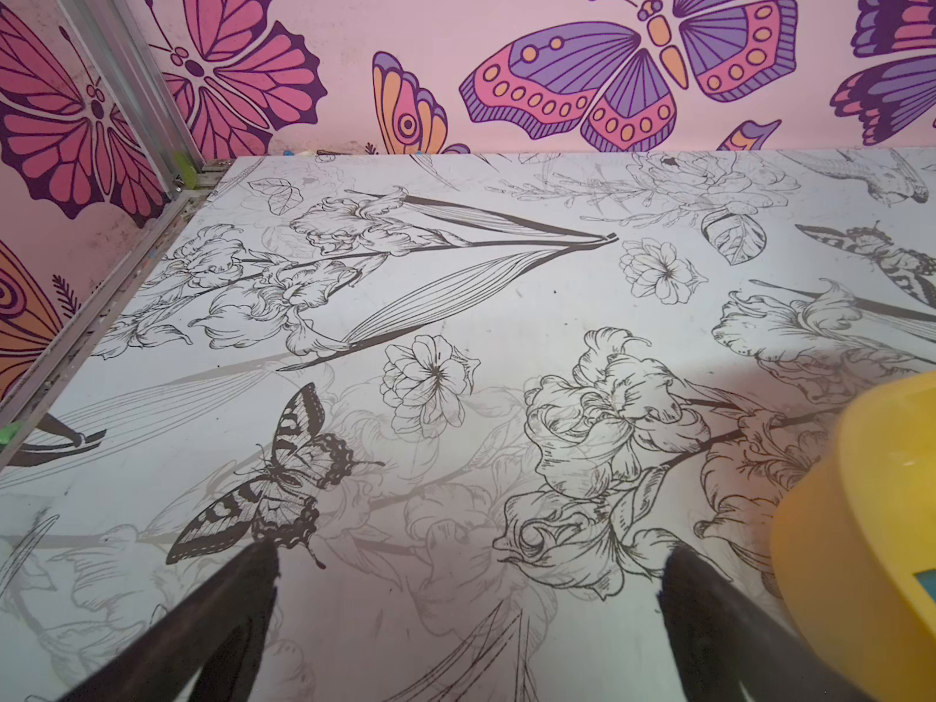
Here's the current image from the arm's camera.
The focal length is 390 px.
L/R of the yellow tray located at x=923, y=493 w.r.t. gripper - Right.
forward reach from the gripper tips to the yellow tray - 0.065 metres.
